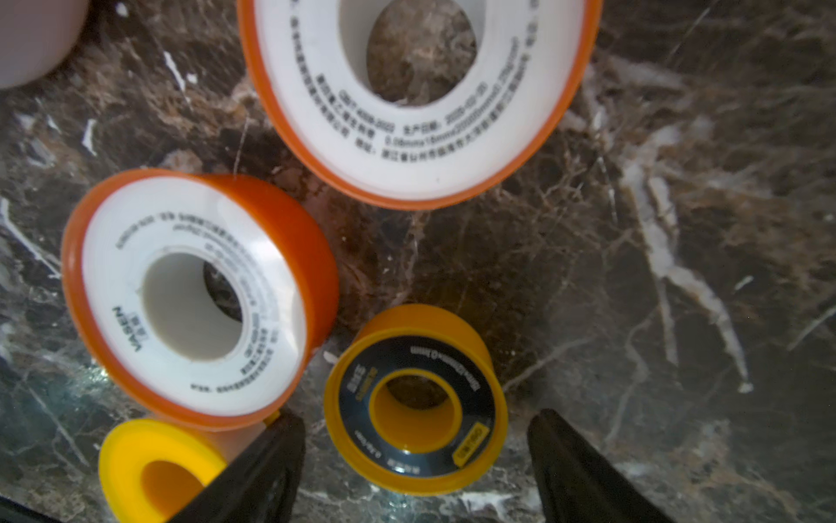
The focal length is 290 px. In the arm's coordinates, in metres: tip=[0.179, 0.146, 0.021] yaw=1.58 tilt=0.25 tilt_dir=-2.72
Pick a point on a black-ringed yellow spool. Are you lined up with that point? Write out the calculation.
Black-ringed yellow spool: at (422, 453)
Going straight down, the gripper lands at: (419, 417)
Error right in the image ≈ 0.002 m
Error up in the image ≈ -0.008 m
Image right, in the arm's axes = (cos(yaw), sin(yaw)) = (cos(1.58), sin(1.58)) = (-0.009, 1.000)
Image up, in the arm's axes = (-sin(yaw), cos(yaw)) = (-1.000, -0.009)
Move = error right × image right + error up × image up = 0.002 × (-0.009, 1.000) + (-0.008) × (-1.000, -0.009) = (0.008, 0.002) m
Goal = tip + move = (0.179, 0.146) + (0.008, 0.002) = (0.187, 0.148) m
Distance to move = √(0.008² + 0.002²) = 0.008 m
Lined up (within 0.02 m)? 0.008 < 0.02, so yes
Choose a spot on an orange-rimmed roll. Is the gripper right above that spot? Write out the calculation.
Orange-rimmed roll: at (210, 369)
Going straight down, the gripper lands at: (419, 417)
Error right in the image ≈ -0.062 m
Error up in the image ≈ 0.022 m
Image right, in the arm's axes = (cos(yaw), sin(yaw)) = (cos(1.58), sin(1.58)) = (-0.009, 1.000)
Image up, in the arm's axes = (-sin(yaw), cos(yaw)) = (-1.000, -0.009)
Move = error right × image right + error up × image up = -0.062 × (-0.009, 1.000) + 0.022 × (-1.000, -0.009) = (-0.021, -0.062) m
Goal = tip + move = (0.179, 0.146) + (-0.021, -0.062) = (0.158, 0.084) m
Distance to move = √((-0.021)² + (-0.062)²) = 0.065 m
Lined up (within 0.02 m)? 0.065 ≥ 0.02, so no
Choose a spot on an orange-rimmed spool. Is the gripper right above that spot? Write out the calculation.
Orange-rimmed spool: at (410, 178)
Going straight down, the gripper lands at: (419, 417)
Error right in the image ≈ -0.001 m
Error up in the image ≈ 0.073 m
Image right, in the arm's axes = (cos(yaw), sin(yaw)) = (cos(1.58), sin(1.58)) = (-0.009, 1.000)
Image up, in the arm's axes = (-sin(yaw), cos(yaw)) = (-1.000, -0.009)
Move = error right × image right + error up × image up = -0.001 × (-0.009, 1.000) + 0.073 × (-1.000, -0.009) = (-0.073, -0.002) m
Goal = tip + move = (0.179, 0.146) + (-0.073, -0.002) = (0.106, 0.144) m
Distance to move = √((-0.073)² + (-0.002)²) = 0.073 m
Lined up (within 0.02 m)? 0.073 ≥ 0.02, so no
